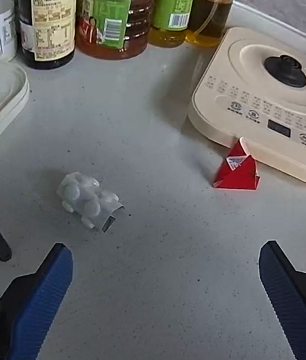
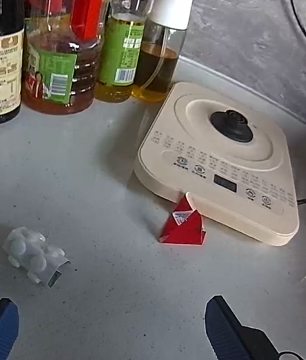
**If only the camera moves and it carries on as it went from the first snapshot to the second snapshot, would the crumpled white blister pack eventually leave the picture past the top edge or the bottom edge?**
the bottom edge

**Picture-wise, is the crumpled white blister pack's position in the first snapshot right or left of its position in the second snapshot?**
right

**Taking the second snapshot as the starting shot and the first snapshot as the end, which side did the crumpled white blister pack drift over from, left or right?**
left

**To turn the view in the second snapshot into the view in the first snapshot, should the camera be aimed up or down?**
down

